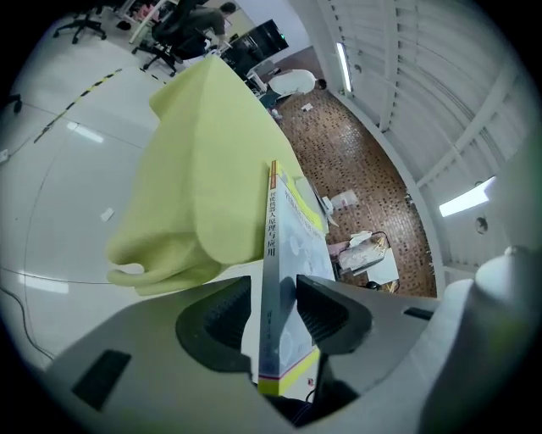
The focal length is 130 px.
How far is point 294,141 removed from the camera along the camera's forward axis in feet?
10.735

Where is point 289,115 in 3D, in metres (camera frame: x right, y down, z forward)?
(0.638, -3.343, 3.514)

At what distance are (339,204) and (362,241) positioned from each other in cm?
81.2

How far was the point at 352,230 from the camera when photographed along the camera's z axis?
2.323 meters

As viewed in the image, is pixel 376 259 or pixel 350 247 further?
pixel 350 247

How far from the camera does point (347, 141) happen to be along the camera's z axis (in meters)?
2.576

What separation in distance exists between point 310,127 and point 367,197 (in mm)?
2469

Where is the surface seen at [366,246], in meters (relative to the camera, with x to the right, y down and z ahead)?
(1.594, 0.458, 1.813)

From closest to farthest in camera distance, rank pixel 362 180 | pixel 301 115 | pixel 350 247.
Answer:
pixel 350 247 → pixel 362 180 → pixel 301 115

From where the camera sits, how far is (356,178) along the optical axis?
239.9cm

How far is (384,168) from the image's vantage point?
2.122 meters

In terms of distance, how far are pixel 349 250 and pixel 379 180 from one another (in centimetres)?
165.1

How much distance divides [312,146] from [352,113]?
5.132ft

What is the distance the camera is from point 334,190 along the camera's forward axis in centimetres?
260.8

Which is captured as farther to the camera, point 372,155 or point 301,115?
point 301,115

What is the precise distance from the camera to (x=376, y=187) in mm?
2180

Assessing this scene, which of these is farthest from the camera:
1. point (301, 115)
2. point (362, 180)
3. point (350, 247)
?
point (301, 115)

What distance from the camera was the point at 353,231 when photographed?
2.307 meters

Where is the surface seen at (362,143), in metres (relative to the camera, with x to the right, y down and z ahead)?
(2.191, -1.761, 2.390)

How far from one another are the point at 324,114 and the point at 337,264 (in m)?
3.936

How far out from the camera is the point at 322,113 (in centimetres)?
298.7

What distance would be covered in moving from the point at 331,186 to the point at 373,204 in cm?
95.6

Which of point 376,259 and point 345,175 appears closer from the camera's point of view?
point 376,259
